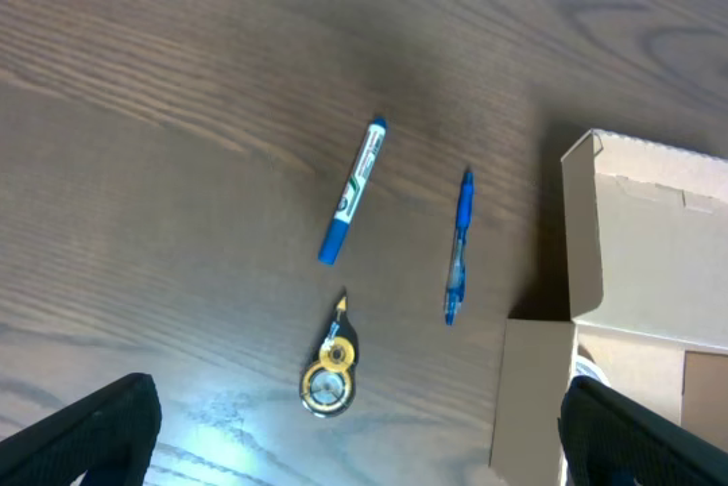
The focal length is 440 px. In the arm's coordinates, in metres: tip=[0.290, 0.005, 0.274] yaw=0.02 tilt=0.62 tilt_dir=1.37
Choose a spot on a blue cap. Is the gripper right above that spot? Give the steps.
Blue cap: pixel (336, 231)
Spot straight below the gripper: (301, 332)
Gap right in the picture ≈ 0.027 m
Gap up in the picture ≈ 0.086 m
Picture right, in the arm's axes = (cos(yaw), sin(yaw)) = (cos(0.02), sin(0.02)) = (1.000, 0.020)
Picture up, in the arm's axes = (-sin(yaw), cos(yaw)) = (-0.020, 1.000)
Move = gap right × picture right + gap up × picture up = 0.027 × (1.000, 0.020) + 0.086 × (-0.020, 1.000) = (0.025, 0.087) m
Target = tip + move = (0.290, 0.005) + (0.025, 0.087) = (0.315, 0.092) m
Distance to move = √(0.025² + 0.087²) = 0.091 m
Lined up (within 0.02 m)? 0.091 ≥ 0.02, so no
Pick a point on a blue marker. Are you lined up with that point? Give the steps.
Blue marker: pixel (351, 196)
Spot straight below the gripper: (301, 332)
Gap right in the picture ≈ 0.039 m
Gap up in the picture ≈ 0.117 m
Picture right, in the arm's axes = (cos(yaw), sin(yaw)) = (cos(0.02), sin(0.02)) = (1.000, 0.020)
Picture up, in the arm's axes = (-sin(yaw), cos(yaw)) = (-0.020, 1.000)
Move = gap right × picture right + gap up × picture up = 0.039 × (1.000, 0.020) + 0.117 × (-0.020, 1.000) = (0.037, 0.118) m
Target = tip + move = (0.290, 0.005) + (0.037, 0.118) = (0.327, 0.123) m
Distance to move = √(0.037² + 0.118²) = 0.124 m
Lined up (within 0.02 m)? 0.124 ≥ 0.02, so no
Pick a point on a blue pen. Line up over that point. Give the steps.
Blue pen: pixel (456, 282)
Spot straight below the gripper: (301, 332)
Gap right in the picture ≈ 0.137 m
Gap up in the picture ≈ 0.045 m
Picture right, in the arm's axes = (cos(yaw), sin(yaw)) = (cos(0.02), sin(0.02)) = (1.000, 0.020)
Picture up, in the arm's axes = (-sin(yaw), cos(yaw)) = (-0.020, 1.000)
Move = gap right × picture right + gap up × picture up = 0.137 × (1.000, 0.020) + 0.045 × (-0.020, 1.000) = (0.136, 0.048) m
Target = tip + move = (0.290, 0.005) + (0.136, 0.048) = (0.426, 0.053) m
Distance to move = √(0.136² + 0.048²) = 0.144 m
Lined up to begin with (within 0.02 m)? 0.144 ≥ 0.02, so no
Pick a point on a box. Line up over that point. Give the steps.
Box: pixel (674, 211)
Spot straight below the gripper: (301, 332)
Gap right in the picture ≈ 0.282 m
Gap up in the picture ≈ 0.097 m
Picture right, in the arm's axes = (cos(yaw), sin(yaw)) = (cos(0.02), sin(0.02)) = (1.000, 0.020)
Picture up, in the arm's axes = (-sin(yaw), cos(yaw)) = (-0.020, 1.000)
Move = gap right × picture right + gap up × picture up = 0.282 × (1.000, 0.020) + 0.097 × (-0.020, 1.000) = (0.280, 0.103) m
Target = tip + move = (0.290, 0.005) + (0.280, 0.103) = (0.570, 0.108) m
Distance to move = √(0.280² + 0.103²) = 0.298 m
Lined up to begin with (within 0.02 m)? 0.298 ≥ 0.02, so no
